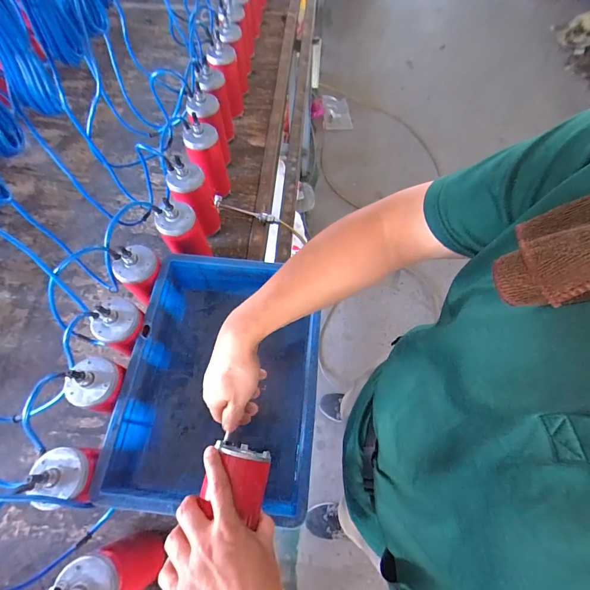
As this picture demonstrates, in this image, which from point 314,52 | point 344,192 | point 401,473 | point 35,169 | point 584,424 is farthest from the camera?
point 344,192

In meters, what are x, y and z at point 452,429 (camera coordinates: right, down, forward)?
(0.137, 0.117, 0.290)

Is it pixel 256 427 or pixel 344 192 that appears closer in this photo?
pixel 256 427

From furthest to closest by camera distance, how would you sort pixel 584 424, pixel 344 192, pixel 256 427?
pixel 344 192 → pixel 256 427 → pixel 584 424

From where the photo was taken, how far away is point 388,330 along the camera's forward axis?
1.529m

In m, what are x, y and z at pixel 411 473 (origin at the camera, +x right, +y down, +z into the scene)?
(0.117, 0.180, 0.338)

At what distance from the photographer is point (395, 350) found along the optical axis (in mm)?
446

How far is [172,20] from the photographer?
89.1 cm

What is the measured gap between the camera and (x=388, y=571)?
372mm

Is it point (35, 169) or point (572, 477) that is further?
point (35, 169)

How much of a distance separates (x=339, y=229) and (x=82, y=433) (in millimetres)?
602

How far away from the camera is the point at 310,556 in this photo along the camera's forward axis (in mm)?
1155

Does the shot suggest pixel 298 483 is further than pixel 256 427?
No

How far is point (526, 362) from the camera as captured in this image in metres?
0.221

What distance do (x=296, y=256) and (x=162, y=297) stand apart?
0.310 m

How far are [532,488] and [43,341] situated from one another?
2.732ft

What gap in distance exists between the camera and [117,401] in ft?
1.661

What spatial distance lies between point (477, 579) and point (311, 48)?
1578 millimetres

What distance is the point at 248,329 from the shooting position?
396 millimetres

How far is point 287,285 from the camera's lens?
39.6 cm

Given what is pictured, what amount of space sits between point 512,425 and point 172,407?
20.08 inches

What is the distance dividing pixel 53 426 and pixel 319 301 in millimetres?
578

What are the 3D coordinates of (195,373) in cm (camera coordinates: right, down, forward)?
(-17.9, 14.2, 60.2)
